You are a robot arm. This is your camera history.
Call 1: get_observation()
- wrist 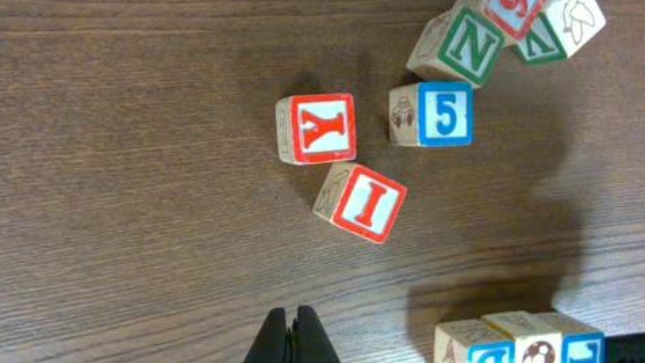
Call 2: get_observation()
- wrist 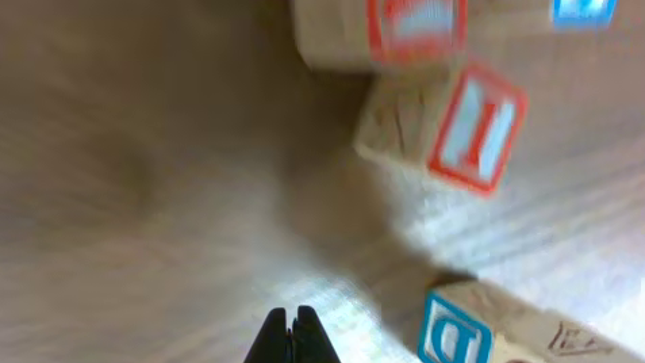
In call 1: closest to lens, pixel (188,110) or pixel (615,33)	pixel (188,110)
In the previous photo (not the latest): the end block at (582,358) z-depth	25.4 centimeters
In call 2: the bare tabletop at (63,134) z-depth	9.1 centimeters
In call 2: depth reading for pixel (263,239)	12.4 centimeters
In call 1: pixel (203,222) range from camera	21.7 centimeters
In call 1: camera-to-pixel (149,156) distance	20.6 centimeters
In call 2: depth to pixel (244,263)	12.2 centimeters
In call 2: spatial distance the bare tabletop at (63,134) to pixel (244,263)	5.7 centimeters
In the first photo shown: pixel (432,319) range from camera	26.1 centimeters
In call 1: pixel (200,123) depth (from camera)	21.3 centimeters
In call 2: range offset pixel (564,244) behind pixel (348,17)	11.7 centimeters
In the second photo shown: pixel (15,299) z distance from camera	9.4 centimeters
